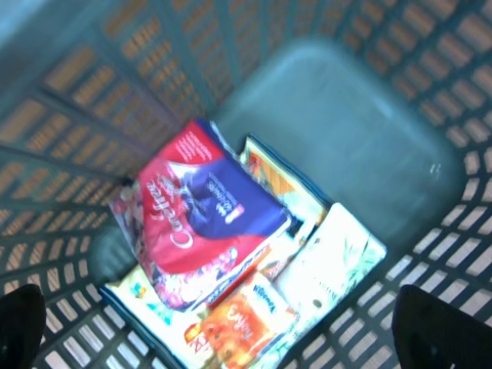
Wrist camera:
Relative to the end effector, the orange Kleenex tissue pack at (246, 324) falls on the right.
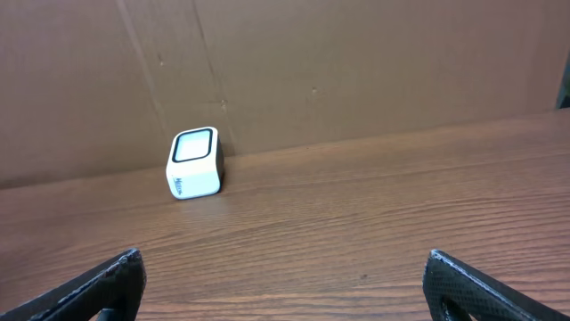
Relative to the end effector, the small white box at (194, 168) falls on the left.
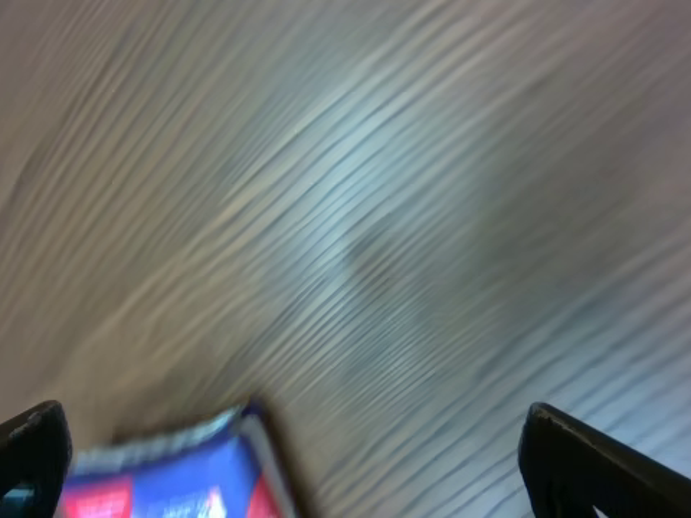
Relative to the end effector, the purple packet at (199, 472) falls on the left.
